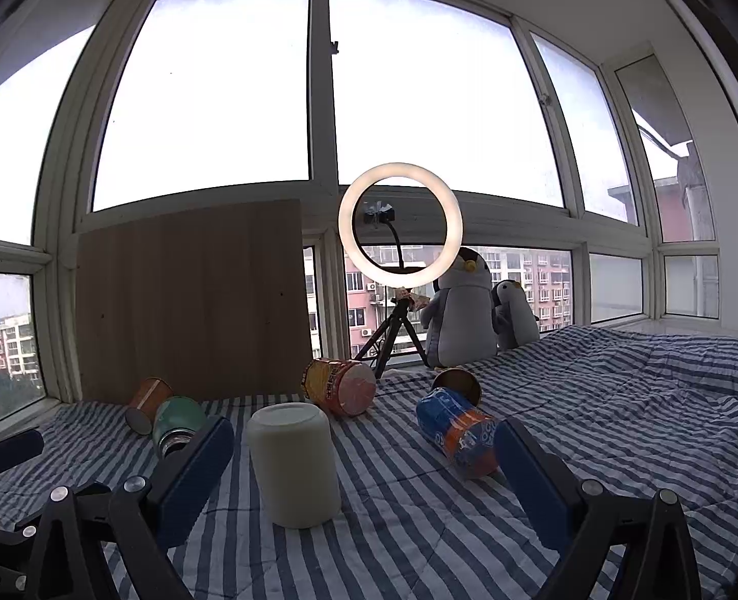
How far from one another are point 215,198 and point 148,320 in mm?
301

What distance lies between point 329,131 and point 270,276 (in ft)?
1.29

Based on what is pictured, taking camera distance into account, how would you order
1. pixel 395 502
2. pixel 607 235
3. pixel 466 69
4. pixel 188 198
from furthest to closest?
pixel 607 235
pixel 466 69
pixel 188 198
pixel 395 502

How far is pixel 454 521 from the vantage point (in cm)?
20.5

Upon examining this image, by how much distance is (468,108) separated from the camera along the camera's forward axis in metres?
0.87

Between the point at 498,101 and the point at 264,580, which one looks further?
the point at 498,101

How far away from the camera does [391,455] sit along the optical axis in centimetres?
33.4

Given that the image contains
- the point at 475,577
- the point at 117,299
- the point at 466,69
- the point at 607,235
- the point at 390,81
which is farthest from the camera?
the point at 607,235

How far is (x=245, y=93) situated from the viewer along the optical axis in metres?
0.66

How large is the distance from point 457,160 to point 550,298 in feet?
1.89

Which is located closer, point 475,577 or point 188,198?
point 475,577

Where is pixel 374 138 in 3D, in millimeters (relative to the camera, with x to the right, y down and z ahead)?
(16, -438, 776)

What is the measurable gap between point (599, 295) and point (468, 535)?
129.0 centimetres

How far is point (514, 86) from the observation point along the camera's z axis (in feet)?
3.11

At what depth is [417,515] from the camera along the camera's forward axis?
0.22 meters

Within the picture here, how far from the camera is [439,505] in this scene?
0.752ft

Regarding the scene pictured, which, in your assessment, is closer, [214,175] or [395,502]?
[395,502]

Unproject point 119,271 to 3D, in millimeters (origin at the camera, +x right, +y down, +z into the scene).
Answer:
(-536, -74, 522)

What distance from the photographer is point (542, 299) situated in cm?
98.7

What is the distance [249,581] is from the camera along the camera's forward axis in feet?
0.46

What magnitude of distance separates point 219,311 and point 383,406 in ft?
1.19

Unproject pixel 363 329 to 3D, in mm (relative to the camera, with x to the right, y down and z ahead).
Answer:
(-13, 71, 776)

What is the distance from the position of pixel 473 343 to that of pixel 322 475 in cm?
55.6
